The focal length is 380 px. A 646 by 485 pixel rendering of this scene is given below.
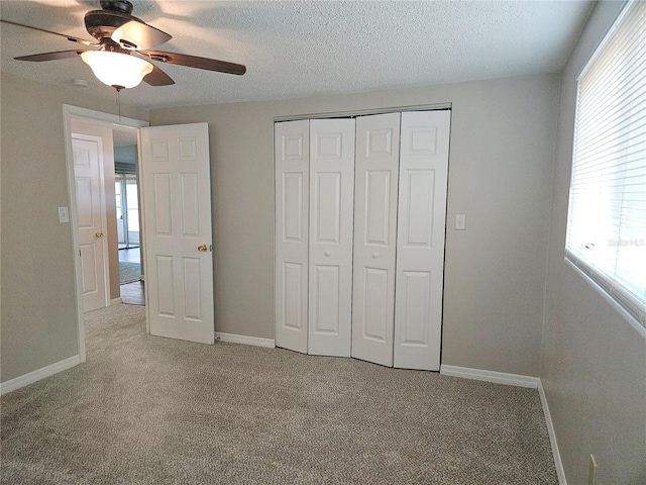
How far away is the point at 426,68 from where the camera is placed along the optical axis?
2.50 m

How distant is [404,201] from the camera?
2.96m

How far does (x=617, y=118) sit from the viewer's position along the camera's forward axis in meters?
1.37

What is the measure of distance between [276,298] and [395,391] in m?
1.37

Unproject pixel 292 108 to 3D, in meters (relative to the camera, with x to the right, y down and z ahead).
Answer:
(-0.27, -1.16, 3.27)

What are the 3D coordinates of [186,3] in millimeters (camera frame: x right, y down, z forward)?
(-613, -1069, 1691)

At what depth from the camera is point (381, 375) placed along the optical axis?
117 inches

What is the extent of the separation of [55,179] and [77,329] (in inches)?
48.7

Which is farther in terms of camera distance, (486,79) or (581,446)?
(486,79)

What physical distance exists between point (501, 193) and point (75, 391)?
3.38 metres

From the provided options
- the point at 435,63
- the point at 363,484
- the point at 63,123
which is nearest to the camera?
the point at 363,484

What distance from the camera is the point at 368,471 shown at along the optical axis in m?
1.91

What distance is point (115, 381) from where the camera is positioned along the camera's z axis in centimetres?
285

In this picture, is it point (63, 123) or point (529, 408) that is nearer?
point (529, 408)

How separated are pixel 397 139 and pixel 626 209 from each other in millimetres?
1905

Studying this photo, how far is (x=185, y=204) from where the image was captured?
3562 mm

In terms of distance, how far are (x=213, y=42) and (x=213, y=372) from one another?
7.68ft

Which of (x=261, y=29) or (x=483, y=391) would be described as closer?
(x=261, y=29)

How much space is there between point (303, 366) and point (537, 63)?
2.75 metres

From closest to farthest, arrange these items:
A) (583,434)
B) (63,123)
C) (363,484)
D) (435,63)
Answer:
(583,434), (363,484), (435,63), (63,123)

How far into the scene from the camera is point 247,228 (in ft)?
11.6

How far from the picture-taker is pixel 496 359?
2871mm

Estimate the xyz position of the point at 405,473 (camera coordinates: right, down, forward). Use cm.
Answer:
(41, 116, 189)
